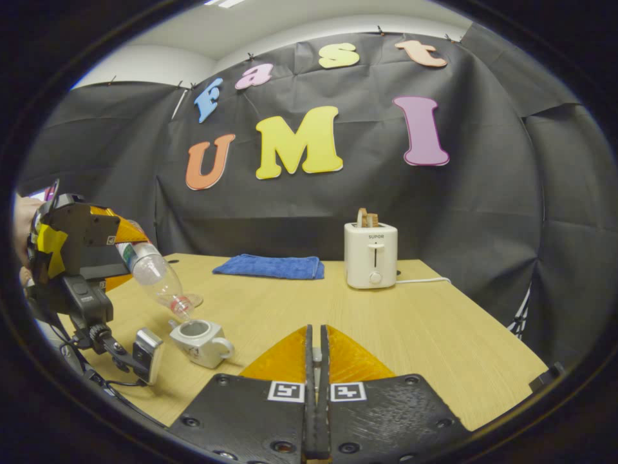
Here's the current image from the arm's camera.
Q: Can you tell me which is farther away, the teapot located at 200,340 or the white toaster located at 370,254? Use a full sentence.
A: In terms of distance to the camera, between the teapot located at 200,340 and the white toaster located at 370,254 the larger belongs to the white toaster.
Q: Report the depth value at the folded blue cloth located at 270,265. Use a full sentence.
A: The distance between the lens and the folded blue cloth located at 270,265 is 0.635m.
Q: How far is the teapot located at 200,340 away from the white toaster located at 370,254? Use a full sentence.
A: As the crow flies, the teapot located at 200,340 to the white toaster located at 370,254 is 0.386m.
